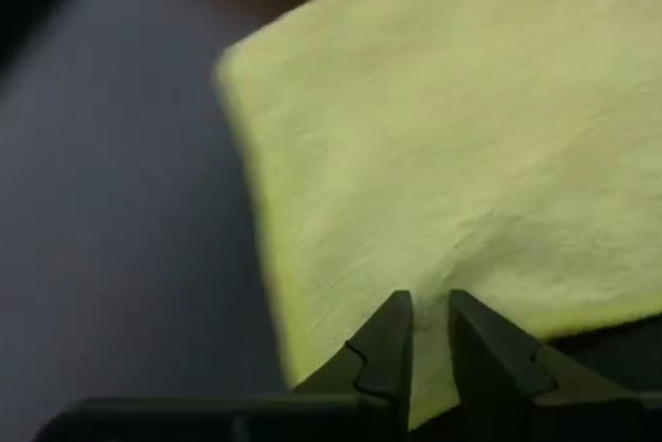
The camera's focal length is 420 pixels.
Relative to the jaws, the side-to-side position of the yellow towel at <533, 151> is 3.1 cm to the right.
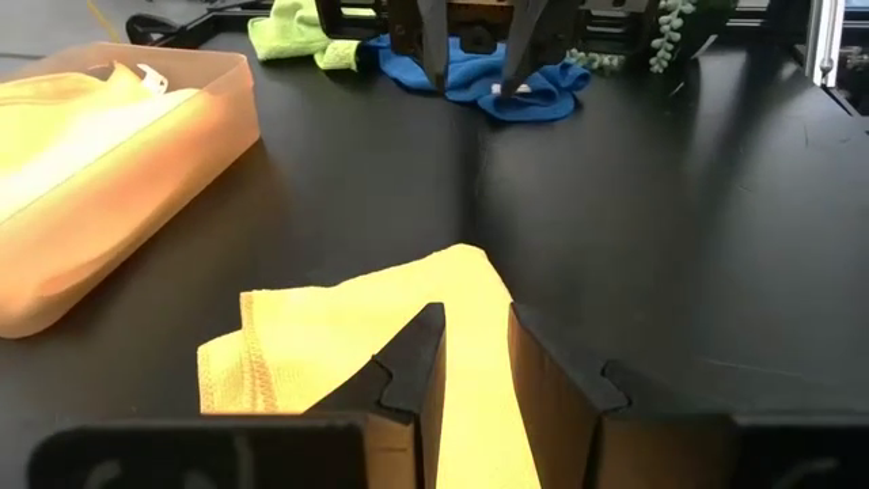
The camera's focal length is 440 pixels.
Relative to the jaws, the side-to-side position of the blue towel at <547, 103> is 8.8 cm to the right.
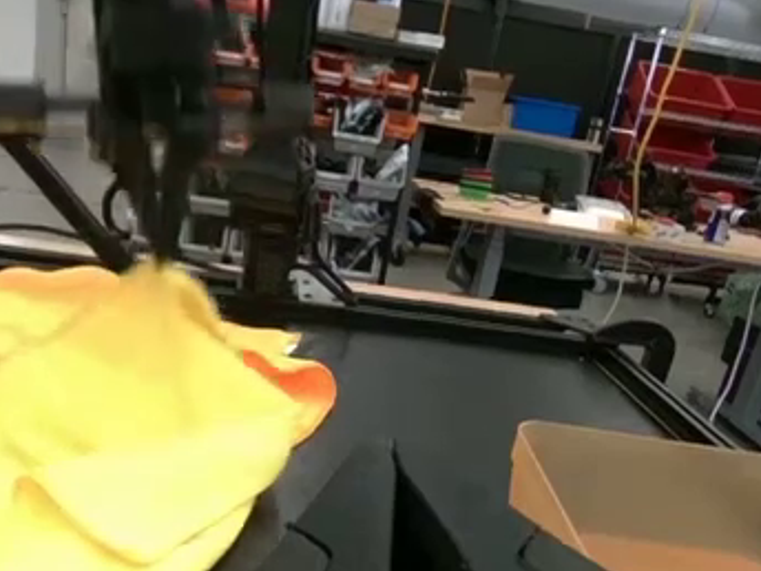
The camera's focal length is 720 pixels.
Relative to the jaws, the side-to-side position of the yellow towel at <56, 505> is 14.4 cm to the left.
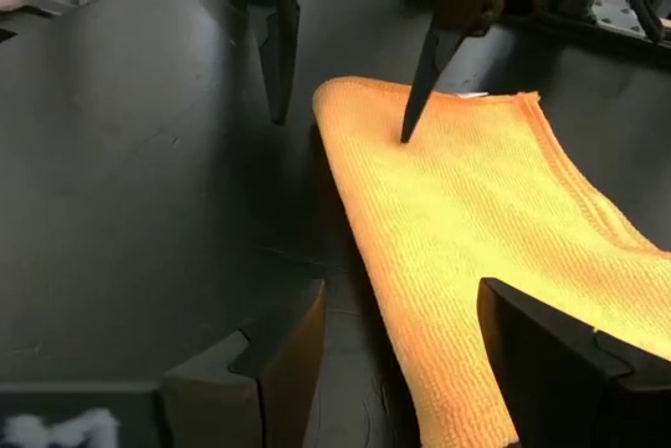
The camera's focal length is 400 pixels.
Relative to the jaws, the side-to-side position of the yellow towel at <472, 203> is 4.4 cm to the right.
